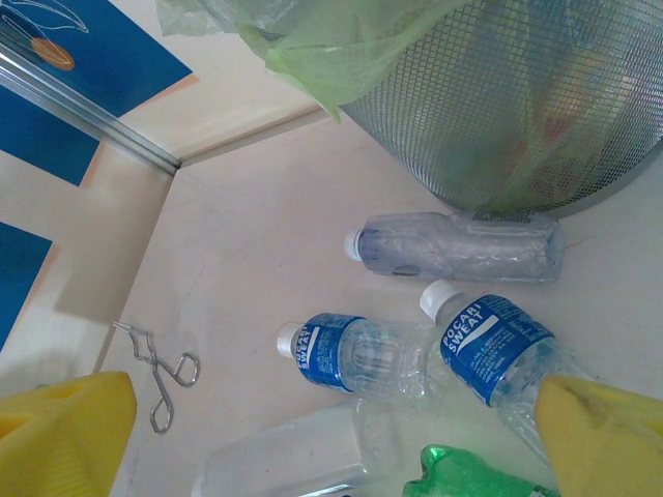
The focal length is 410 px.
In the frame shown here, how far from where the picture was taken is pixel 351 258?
1.422 feet

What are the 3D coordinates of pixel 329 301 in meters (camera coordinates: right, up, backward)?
(0.000, -0.056, -0.427)

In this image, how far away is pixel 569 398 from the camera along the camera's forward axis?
0.082 m

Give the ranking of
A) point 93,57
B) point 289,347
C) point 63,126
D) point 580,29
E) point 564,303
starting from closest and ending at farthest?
1. point 580,29
2. point 564,303
3. point 289,347
4. point 93,57
5. point 63,126

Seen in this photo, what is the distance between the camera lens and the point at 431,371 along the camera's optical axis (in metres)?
0.284

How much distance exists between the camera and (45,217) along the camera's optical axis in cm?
68.2

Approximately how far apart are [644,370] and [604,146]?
14.2cm

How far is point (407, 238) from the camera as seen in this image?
340mm

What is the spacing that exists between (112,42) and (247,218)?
316 mm

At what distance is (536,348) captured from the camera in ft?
0.780

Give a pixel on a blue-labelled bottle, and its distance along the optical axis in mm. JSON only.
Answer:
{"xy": [347, 354], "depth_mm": 316}

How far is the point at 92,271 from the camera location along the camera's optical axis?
2.417 feet

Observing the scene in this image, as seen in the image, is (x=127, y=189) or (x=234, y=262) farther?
(x=127, y=189)

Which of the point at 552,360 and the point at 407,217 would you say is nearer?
the point at 552,360

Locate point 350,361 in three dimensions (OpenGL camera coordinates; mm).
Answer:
(16, -87, -314)

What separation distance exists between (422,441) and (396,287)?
134mm

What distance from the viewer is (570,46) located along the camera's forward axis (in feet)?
0.625

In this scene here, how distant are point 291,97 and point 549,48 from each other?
462 mm
